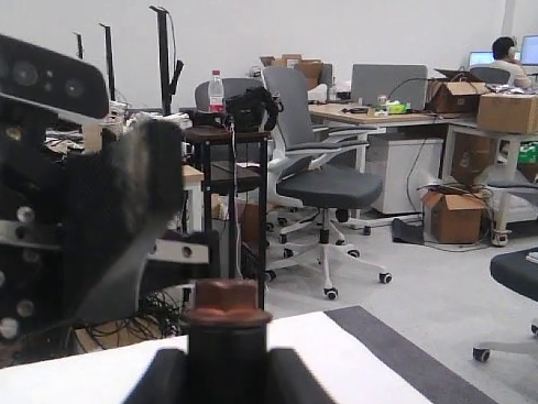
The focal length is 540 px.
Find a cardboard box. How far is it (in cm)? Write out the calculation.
Position in the image: (505, 112)
Edges: (509, 132), (511, 94)
Size in pixels = √((511 − 509)² + (132 − 94)²) = 38 px
Actual size ≈ 20.7 cm
Distance from the camera = focal length × actual size / size in pixels = 540 × 20.7 / 38 = 294.2 cm
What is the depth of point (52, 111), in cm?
21.7
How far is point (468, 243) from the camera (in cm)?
331.3
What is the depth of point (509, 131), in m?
3.072
